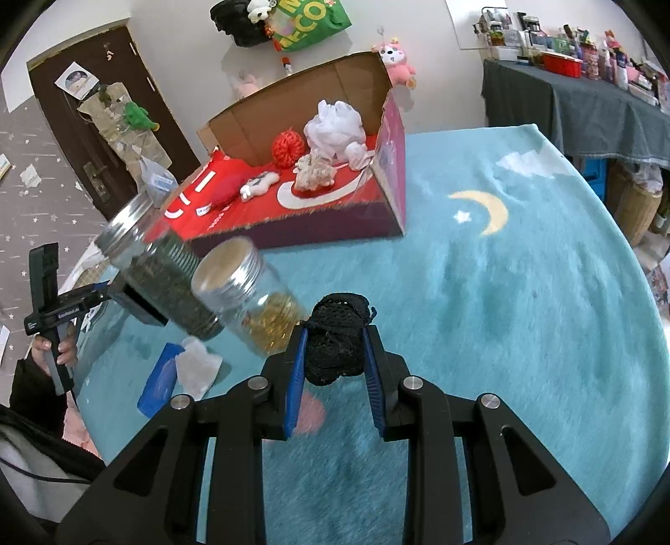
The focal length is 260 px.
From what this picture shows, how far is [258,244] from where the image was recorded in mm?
251

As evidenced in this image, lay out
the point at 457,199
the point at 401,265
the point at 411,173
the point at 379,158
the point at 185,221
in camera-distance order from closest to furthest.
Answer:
the point at 379,158
the point at 401,265
the point at 457,199
the point at 411,173
the point at 185,221

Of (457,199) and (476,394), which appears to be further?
(457,199)

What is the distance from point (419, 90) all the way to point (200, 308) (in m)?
1.265

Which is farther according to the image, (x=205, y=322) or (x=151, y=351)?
(x=151, y=351)

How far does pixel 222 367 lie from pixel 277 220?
4.97 inches

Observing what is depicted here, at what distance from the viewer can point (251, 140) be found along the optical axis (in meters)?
0.437

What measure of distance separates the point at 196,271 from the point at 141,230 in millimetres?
62

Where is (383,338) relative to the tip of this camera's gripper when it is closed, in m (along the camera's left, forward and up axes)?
(-0.029, 0.020, -0.006)

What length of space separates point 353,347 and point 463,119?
132.7cm

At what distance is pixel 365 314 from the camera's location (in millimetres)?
118

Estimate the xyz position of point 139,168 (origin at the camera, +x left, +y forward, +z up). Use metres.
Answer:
(1.122, 1.110, 0.573)

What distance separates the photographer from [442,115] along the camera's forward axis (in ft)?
3.343

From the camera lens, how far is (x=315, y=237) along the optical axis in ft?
0.741

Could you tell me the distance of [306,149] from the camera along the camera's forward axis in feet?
1.276

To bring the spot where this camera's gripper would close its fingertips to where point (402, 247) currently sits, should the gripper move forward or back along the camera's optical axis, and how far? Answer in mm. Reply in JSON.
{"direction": "forward", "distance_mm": 66}

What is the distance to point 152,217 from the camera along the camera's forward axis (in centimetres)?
14.8

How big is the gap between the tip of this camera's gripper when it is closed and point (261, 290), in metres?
0.045

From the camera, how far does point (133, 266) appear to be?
0.468ft

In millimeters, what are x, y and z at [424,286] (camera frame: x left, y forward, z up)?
(-61, 163, -13)

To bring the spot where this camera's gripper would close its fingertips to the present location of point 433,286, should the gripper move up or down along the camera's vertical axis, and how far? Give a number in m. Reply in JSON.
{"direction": "up", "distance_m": 0.024}

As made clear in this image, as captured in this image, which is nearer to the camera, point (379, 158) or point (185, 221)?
point (379, 158)

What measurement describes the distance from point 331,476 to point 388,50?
1260 millimetres

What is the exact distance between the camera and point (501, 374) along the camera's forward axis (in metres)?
0.105

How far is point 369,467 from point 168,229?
0.661 ft

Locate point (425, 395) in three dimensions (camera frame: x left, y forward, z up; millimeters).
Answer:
(-28, 69, -39)

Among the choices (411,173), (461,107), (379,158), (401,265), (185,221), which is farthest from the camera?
(461,107)
